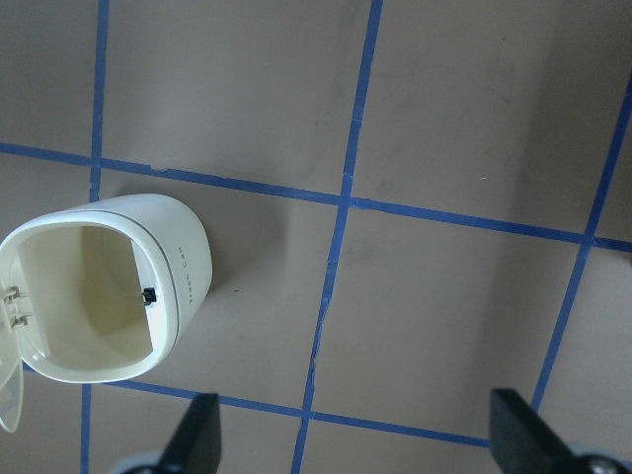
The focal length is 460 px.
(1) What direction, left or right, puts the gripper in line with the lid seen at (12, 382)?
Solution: left
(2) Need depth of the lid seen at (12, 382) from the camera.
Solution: 31.8 cm
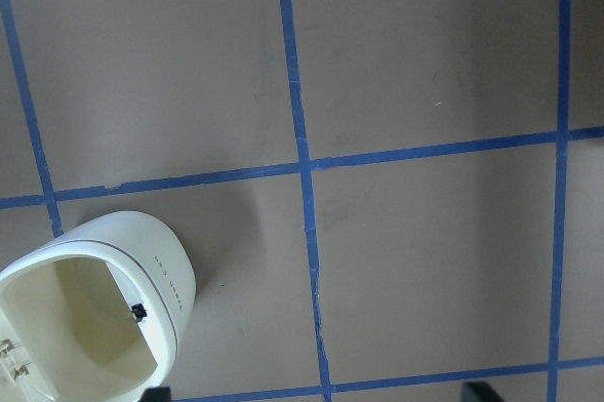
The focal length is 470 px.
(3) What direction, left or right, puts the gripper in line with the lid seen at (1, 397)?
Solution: left
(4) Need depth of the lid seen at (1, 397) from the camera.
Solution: 31.4 cm
